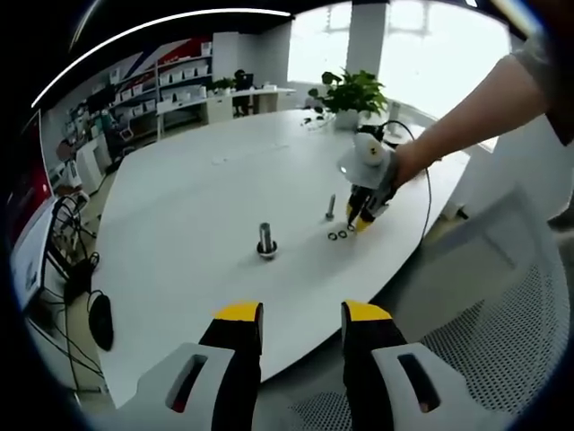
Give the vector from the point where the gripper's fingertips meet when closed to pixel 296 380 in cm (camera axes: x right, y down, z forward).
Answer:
(-0.2, 16.5, 6.1)

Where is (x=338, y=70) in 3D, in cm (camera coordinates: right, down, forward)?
(68.1, -260.8, 255.6)

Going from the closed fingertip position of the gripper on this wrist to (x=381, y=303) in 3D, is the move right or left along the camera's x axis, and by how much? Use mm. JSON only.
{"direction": "right", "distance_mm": 137}

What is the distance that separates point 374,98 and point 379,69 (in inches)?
77.84

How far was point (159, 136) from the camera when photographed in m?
2.222

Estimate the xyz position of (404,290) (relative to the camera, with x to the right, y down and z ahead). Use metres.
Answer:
(0.188, 0.129, 0.286)

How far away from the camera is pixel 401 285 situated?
0.294 m

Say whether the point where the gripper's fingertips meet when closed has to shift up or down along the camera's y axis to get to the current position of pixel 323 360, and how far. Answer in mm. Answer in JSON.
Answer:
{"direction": "down", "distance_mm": 147}

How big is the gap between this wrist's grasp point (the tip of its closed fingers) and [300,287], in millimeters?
176

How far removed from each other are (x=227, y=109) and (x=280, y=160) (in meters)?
2.611

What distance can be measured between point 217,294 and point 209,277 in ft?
0.121

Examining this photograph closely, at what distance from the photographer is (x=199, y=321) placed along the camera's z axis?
0.752 ft

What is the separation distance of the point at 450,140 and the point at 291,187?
384 mm

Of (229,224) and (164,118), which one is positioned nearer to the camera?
(229,224)

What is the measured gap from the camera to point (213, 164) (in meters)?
0.573

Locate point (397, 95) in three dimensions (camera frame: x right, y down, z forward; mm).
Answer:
(1355, -1699, 1969)

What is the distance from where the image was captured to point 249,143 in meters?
0.716

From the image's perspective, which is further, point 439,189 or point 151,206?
point 439,189

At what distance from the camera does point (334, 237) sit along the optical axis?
0.373 m

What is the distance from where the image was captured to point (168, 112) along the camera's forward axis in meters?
3.485

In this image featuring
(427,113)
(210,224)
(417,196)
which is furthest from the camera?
(427,113)

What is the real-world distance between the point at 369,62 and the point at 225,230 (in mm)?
3058

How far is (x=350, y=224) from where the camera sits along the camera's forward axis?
396 millimetres

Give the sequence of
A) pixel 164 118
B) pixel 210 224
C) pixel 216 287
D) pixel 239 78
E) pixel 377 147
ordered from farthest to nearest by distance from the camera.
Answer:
pixel 164 118
pixel 239 78
pixel 210 224
pixel 216 287
pixel 377 147

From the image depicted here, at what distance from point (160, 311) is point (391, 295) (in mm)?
394

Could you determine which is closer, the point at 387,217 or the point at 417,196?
the point at 387,217

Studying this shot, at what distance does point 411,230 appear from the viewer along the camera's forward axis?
0.401 m
